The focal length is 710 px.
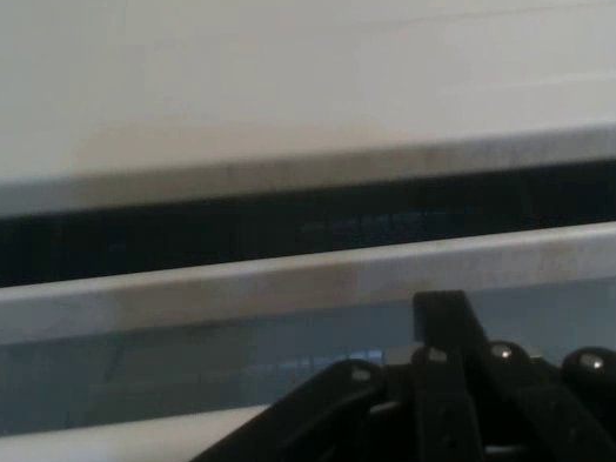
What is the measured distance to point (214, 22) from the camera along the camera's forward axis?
0.221 metres

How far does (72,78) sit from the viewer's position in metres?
0.209

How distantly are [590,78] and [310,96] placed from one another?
0.081 meters

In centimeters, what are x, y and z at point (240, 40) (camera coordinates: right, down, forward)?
(-2.1, -5.8, 21.7)

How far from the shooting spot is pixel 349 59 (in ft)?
0.695

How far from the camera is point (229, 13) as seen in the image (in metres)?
0.223

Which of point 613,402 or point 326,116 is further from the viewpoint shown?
point 326,116

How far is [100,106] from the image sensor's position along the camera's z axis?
204 mm

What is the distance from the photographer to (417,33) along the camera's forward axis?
217 mm

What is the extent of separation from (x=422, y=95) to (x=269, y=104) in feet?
0.145

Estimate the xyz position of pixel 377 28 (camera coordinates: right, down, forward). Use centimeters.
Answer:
(2.2, -6.3, 21.8)

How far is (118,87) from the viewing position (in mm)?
207

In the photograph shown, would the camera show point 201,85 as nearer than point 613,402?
No

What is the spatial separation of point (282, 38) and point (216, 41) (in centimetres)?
2.0

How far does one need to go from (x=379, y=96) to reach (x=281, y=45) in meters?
0.036

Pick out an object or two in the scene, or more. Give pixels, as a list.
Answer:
- handle bar [115, 449]

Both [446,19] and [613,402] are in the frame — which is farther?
[446,19]

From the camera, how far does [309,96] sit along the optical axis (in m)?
0.204
